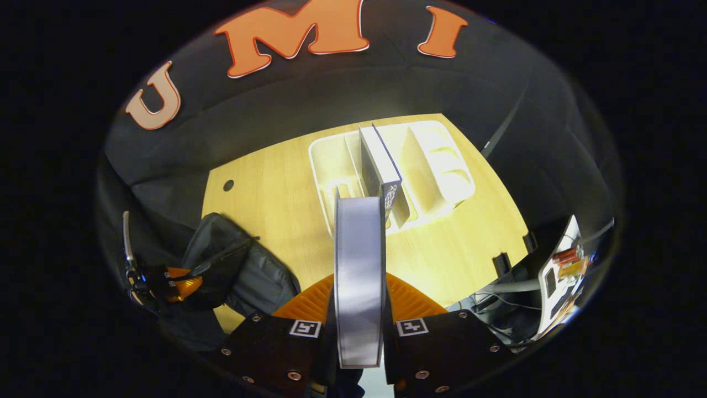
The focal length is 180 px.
<question>How far into the scene is point x=380, y=255, counting from the camera? In centimeters, please. Tell me briefly.</question>
<answer>Looking through the camera, point x=380, y=255 is about 12.2 centimetres away.</answer>
<question>Looking at this photo, what's the depth of point x=251, y=207? In centimeters, please. Tell me briefly.</question>
<answer>The range from the camera to point x=251, y=207 is 55.0 centimetres.</answer>
<question>Work out which of the book at x=359, y=276 and point x=476, y=242 is closer to the camera. Use a full sentence. Write n/a for anything that's not in the picture.</question>
<answer>Looking at the book at x=359, y=276 and point x=476, y=242, what sits nearer the lens is the book at x=359, y=276.</answer>
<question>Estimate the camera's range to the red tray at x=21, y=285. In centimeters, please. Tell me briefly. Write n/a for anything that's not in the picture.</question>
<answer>n/a</answer>
